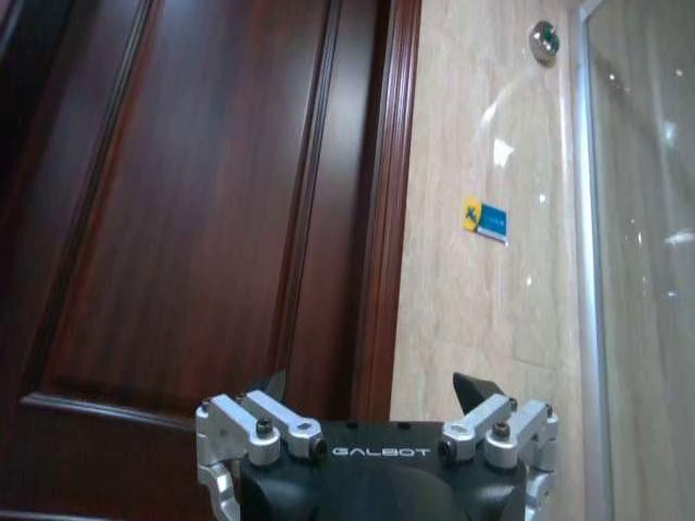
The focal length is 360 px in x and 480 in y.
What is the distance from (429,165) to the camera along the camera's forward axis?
0.834 m

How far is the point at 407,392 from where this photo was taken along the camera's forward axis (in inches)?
27.79

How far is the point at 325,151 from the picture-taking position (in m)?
0.870

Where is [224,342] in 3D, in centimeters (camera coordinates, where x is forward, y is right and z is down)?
(71.5, -26.0, 11.6)

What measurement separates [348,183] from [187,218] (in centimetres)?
36.6

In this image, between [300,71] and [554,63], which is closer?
[300,71]

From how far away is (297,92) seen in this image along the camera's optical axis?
881 mm

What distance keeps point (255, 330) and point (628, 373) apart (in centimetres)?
81.3

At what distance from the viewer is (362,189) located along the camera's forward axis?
0.850m

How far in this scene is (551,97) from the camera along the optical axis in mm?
1010

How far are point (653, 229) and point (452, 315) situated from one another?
0.484 metres

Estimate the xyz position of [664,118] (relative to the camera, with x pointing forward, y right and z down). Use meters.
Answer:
(0.843, 0.739, -0.263)

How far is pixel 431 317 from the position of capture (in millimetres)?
756

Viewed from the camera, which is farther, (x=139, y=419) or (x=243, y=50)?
(x=243, y=50)

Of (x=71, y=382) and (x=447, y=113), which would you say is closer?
(x=71, y=382)

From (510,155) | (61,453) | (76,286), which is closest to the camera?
(61,453)

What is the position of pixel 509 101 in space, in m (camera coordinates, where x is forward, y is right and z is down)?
(0.957, 0.424, -0.334)

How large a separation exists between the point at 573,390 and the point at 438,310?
370 mm

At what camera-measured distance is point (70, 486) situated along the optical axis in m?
0.586

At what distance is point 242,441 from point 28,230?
2.427 feet

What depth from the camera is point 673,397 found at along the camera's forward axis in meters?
0.697

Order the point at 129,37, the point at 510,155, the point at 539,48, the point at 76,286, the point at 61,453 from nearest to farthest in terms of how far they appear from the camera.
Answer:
the point at 61,453 < the point at 76,286 < the point at 129,37 < the point at 510,155 < the point at 539,48

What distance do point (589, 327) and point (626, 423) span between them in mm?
171
